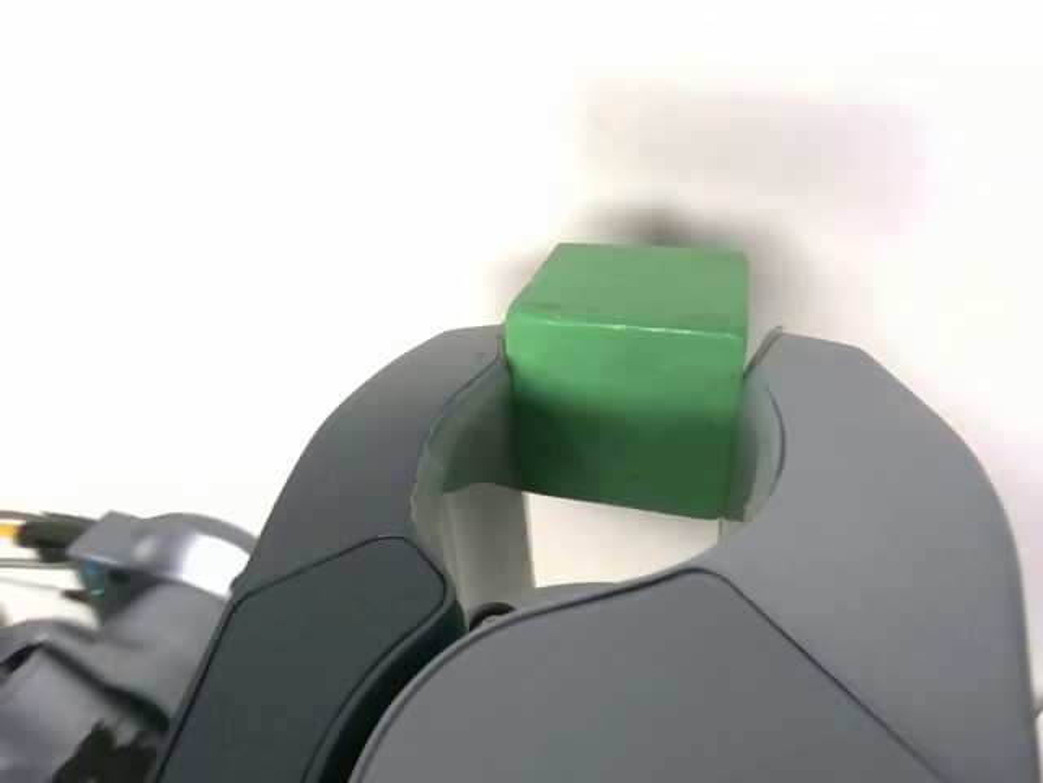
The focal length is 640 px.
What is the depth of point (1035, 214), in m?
0.185
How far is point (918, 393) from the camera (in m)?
0.219
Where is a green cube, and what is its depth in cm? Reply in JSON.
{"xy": [624, 335], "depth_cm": 9.8}
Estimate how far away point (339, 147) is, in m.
0.212
